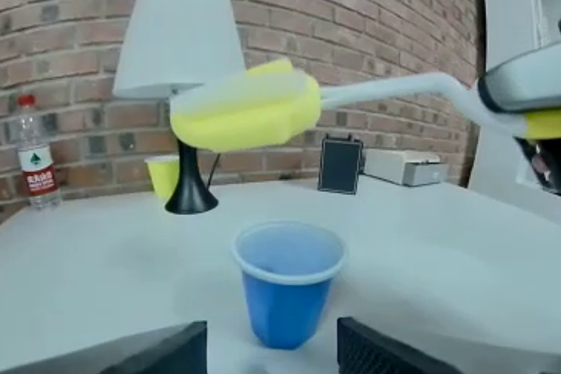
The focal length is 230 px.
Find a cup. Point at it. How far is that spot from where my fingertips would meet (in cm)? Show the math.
Where the fingertips would meet: at (284, 315), depth ≈ 11.0 cm
Cup: at (288, 279), depth ≈ 12.0 cm
Ahead = object depth − fingertip depth = 12.0 − 11.0 = 1.0 cm
Right of the fingertips ≈ 0.3 cm
Down from the fingertips ≈ -1.5 cm
Total distance = √(ahead² + right² + down²) = √(1.0² + 0.3² + (-1.5)²) = 1.8 cm
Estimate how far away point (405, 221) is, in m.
0.38
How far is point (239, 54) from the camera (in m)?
0.32
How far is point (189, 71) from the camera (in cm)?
25.2
